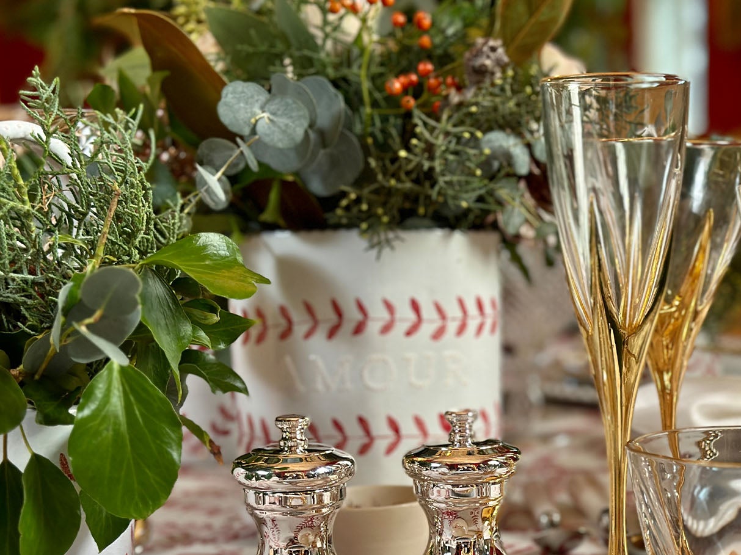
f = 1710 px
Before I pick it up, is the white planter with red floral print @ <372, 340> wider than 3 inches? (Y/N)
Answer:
Y
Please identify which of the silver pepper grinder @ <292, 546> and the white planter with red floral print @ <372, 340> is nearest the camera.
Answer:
the silver pepper grinder
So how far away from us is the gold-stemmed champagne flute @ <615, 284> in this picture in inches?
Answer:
30 inches
